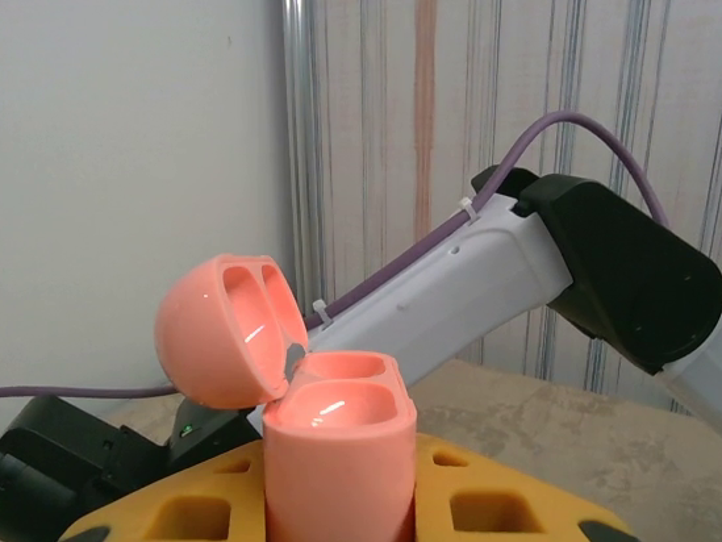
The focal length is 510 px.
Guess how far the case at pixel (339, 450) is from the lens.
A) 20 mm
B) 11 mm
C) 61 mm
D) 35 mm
C
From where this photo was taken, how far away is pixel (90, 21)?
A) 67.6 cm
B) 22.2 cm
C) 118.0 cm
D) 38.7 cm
A
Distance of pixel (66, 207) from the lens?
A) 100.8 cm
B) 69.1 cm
B
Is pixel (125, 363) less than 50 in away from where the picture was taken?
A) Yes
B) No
A
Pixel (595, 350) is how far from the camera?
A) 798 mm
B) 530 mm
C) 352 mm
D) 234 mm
A
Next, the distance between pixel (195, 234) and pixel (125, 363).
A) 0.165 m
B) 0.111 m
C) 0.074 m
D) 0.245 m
D
